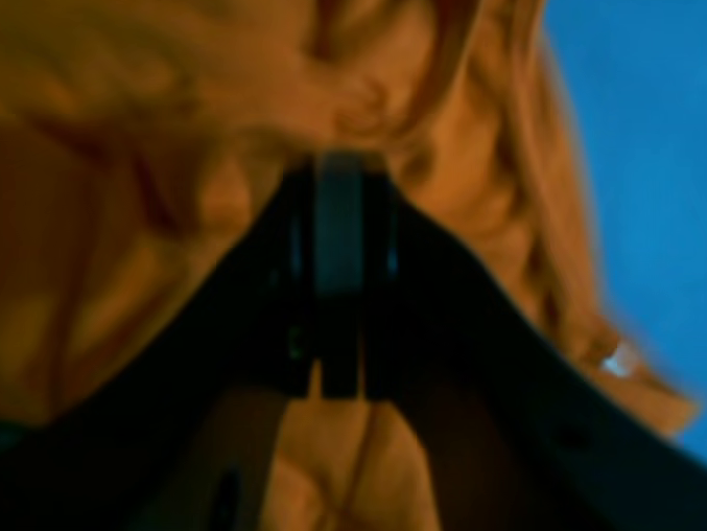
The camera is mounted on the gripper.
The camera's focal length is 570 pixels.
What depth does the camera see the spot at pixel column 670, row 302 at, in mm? roughly 215 millimetres
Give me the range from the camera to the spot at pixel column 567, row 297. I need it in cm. roughly 20.4 centimetres
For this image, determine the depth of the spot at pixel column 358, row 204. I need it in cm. roughly 9.2 centimetres
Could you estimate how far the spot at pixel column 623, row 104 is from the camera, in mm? roughly 202 millimetres
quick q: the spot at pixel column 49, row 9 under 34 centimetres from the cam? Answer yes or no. yes
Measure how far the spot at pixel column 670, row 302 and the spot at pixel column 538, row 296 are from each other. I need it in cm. roughly 5.5 centimetres
